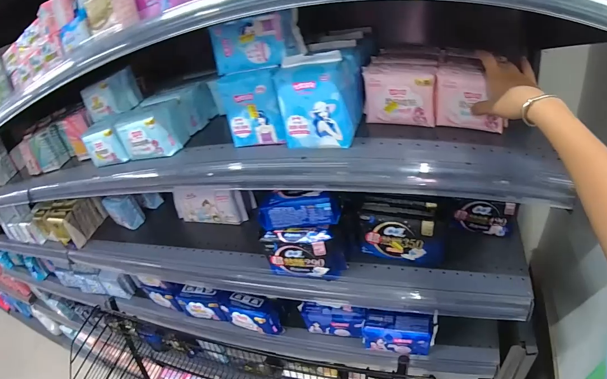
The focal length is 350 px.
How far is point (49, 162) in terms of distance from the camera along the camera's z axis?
75.5 centimetres

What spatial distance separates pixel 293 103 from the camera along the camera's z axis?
43.7 centimetres

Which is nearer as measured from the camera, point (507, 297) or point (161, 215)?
point (507, 297)

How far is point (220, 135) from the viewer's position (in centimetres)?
66.7

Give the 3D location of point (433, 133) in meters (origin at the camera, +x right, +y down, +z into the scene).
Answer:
(0.188, -0.089, 0.481)

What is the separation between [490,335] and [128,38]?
35.62 inches

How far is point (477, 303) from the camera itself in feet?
1.719

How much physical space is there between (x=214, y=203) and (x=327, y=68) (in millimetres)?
460

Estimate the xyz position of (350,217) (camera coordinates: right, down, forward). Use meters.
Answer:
(0.084, 0.050, 0.606)

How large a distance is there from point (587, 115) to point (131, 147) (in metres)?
0.915

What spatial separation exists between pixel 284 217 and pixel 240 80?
231mm

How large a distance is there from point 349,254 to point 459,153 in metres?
0.285

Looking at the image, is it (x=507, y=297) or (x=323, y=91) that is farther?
(x=507, y=297)

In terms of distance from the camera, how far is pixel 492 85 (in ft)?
1.286

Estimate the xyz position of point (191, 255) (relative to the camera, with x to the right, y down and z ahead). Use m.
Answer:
(-0.259, 0.140, 0.749)

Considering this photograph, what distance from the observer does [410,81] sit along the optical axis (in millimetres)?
445

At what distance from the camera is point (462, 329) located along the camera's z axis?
0.681 meters

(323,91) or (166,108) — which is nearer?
(323,91)

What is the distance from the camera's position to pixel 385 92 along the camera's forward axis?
466mm

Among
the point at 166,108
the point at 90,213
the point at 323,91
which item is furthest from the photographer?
the point at 90,213

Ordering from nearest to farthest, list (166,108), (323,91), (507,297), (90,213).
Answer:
(323,91) → (507,297) → (166,108) → (90,213)

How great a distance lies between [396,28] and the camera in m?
1.375

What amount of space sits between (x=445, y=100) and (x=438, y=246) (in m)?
0.253
